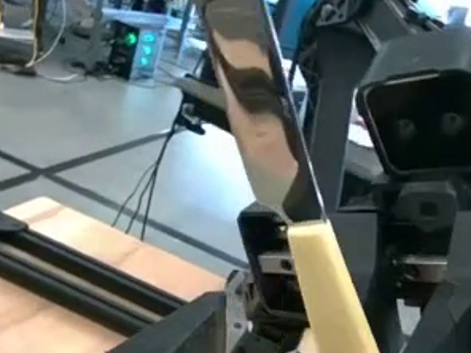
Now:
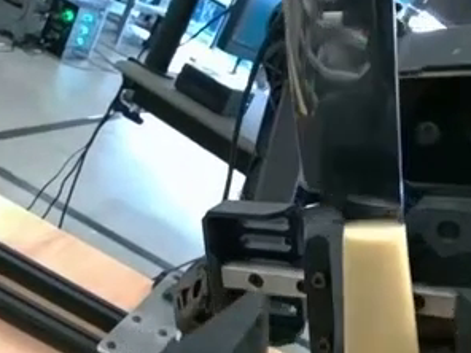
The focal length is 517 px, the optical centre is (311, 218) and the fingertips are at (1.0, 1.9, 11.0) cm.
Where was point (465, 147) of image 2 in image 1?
[438, 136]
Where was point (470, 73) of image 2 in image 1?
[424, 78]
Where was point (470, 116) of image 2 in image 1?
[437, 110]
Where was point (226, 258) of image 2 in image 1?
[262, 249]
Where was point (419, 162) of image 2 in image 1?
[402, 154]
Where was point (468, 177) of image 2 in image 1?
[446, 161]
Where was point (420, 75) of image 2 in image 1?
[385, 84]
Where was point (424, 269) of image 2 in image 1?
[421, 242]
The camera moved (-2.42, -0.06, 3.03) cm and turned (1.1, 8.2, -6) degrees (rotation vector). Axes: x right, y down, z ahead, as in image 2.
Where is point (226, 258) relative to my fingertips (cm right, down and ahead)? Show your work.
Same point in image 1: (262, 249)
Lens distortion: small
Corrected for the turn = (262, 249) rotated by (-1.1, -8.2, 6) degrees = (182, 250)
Shift in x = 182 - 226 = -44 px
Pixels from centre = 182 - 311 = -129 px
Depth = (focal length * move right - pixels from centre * move ahead) / shift = (517 * (-2.42) - (-129) * 3.03) / (-44) = (-1251.14 - (-390.87)) / (-44) = -860.27 / (-44) = 19.6 cm
Right of the camera = (x - centre x) * depth / focal length = (226 - 311) * 19.6 / 517 = -3.2 cm
Down from the camera = (y - centre y) * depth / focal length = (258 - 218) * 19.6 / 517 = 1.5 cm
From the fingertips = (right, down, depth) - fingertips = (-3.2, 1.5, 19.6) - (1.0, 1.9, 11.0) = (-4.2, -0.4, 8.6) cm
Between the fingers? no
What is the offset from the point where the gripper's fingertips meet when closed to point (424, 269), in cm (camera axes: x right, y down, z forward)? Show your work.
Same point in image 1: (421, 242)
Lens distortion: small
Corrected for the turn = (421, 242) rotated by (-1.1, -8.2, 6) degrees = (342, 259)
Shift in x = 342 - 424 = -82 px
Pixels from centre = 342 - 311 = 31 px
Depth = (focal length * move right - pixels from centre * move ahead) / shift = (517 * (-2.42) - 31 * 3.03) / (-82) = (-1251.14 - 93.93) / (-82) = -1345.07 / (-82) = 16.4 cm
Right of the camera = (x - centre x) * depth / focal length = (424 - 311) * 16.4 / 517 = 3.6 cm
Down from the camera = (y - centre y) * depth / focal length = (269 - 218) * 16.4 / 517 = 1.6 cm
From the fingertips = (right, down, depth) - fingertips = (3.6, 1.6, 16.4) - (1.0, 1.9, 11.0) = (2.6, -0.3, 5.4) cm
Between the fingers? no
